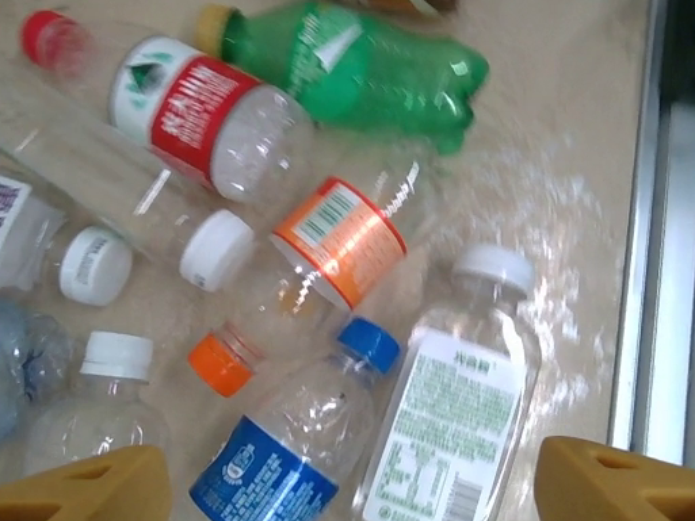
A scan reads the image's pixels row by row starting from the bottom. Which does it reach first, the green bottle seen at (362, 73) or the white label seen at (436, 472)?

the white label

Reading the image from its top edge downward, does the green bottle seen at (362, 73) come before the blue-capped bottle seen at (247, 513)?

yes

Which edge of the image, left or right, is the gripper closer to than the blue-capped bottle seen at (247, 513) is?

right

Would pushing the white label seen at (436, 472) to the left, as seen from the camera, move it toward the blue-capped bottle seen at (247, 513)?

yes

